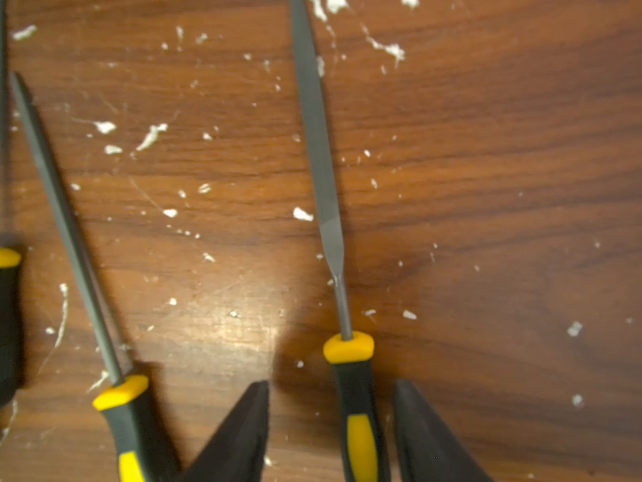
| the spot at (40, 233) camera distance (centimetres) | 11.0 |
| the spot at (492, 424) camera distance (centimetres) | 10.1 |
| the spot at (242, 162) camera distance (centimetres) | 10.0 |
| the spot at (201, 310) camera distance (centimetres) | 10.7 |
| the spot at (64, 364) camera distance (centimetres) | 11.4 |
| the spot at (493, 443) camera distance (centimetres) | 10.1 |
